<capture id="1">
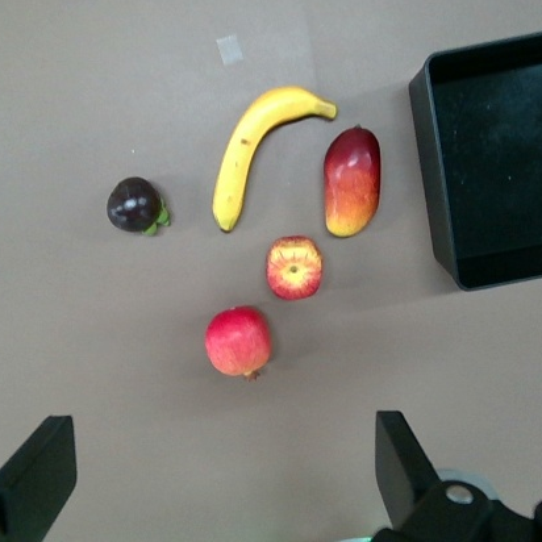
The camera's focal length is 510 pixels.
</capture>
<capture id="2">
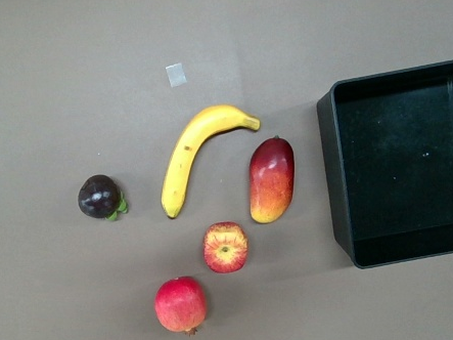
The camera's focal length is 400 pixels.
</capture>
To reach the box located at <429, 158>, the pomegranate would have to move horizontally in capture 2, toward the right.
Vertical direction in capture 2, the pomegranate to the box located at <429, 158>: up.
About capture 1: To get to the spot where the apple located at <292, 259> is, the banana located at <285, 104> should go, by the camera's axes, 0.3 inches right, 6.7 inches down and 0.2 inches forward.
